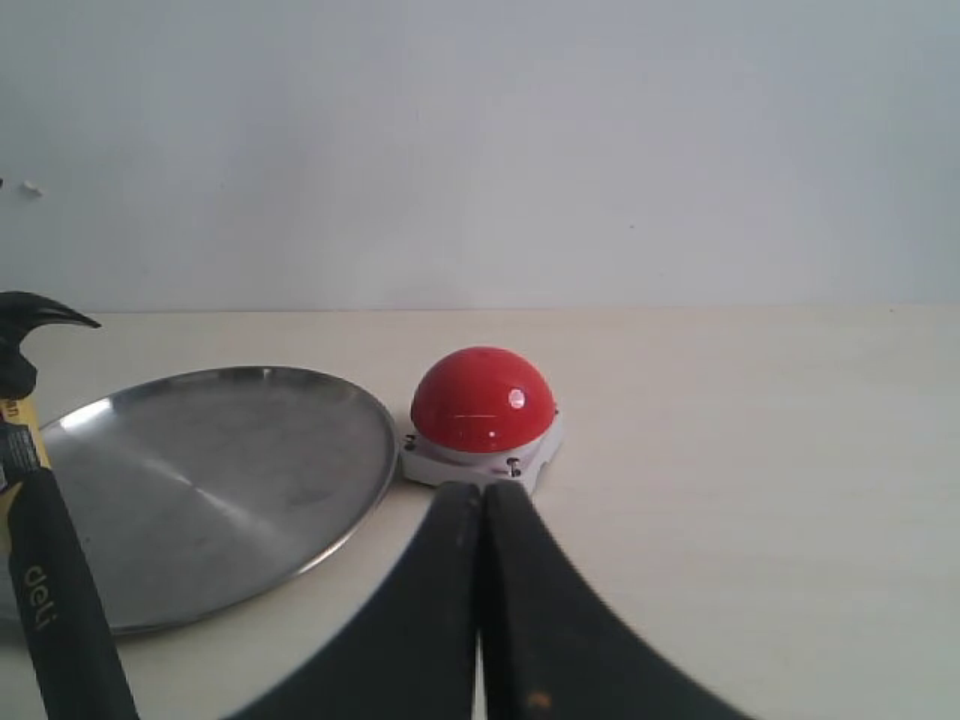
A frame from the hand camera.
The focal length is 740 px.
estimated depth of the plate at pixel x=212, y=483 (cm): 49
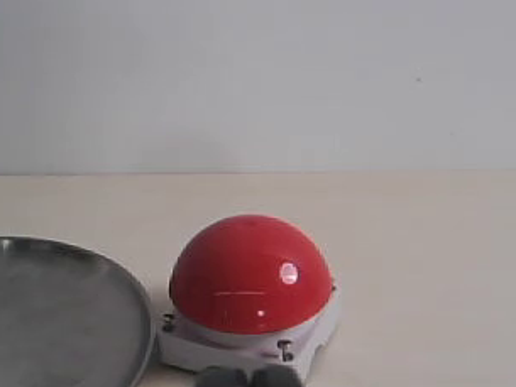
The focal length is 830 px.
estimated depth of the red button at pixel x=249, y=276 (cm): 45
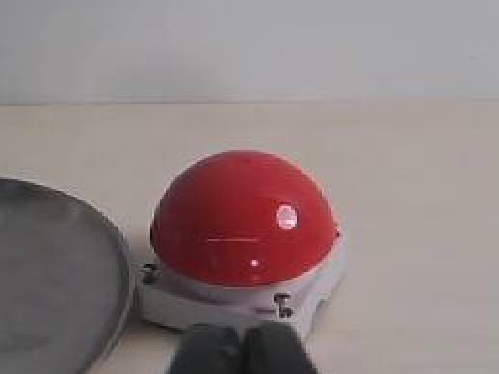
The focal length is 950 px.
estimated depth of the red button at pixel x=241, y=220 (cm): 45
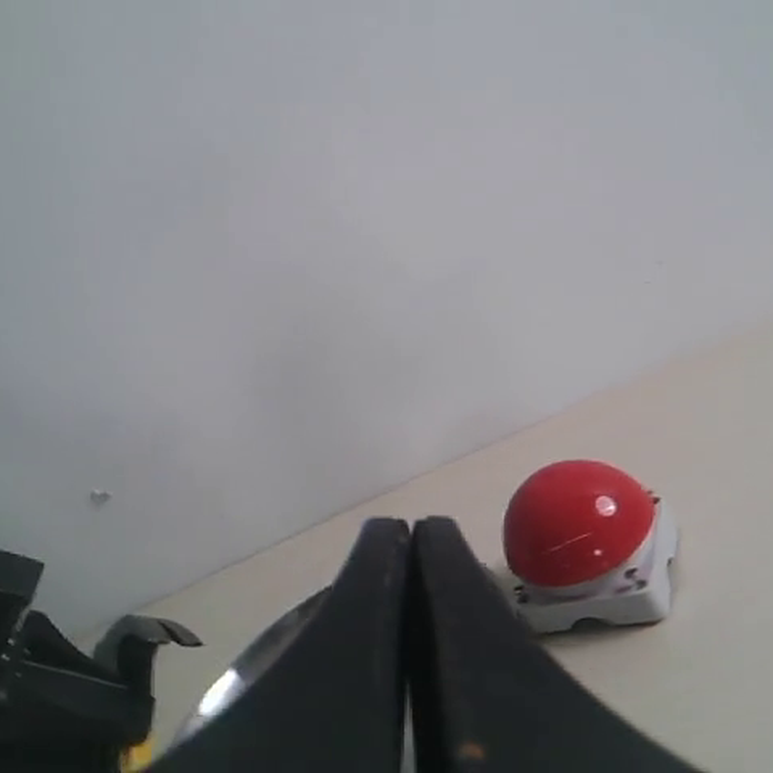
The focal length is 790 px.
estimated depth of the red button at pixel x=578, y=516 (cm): 45
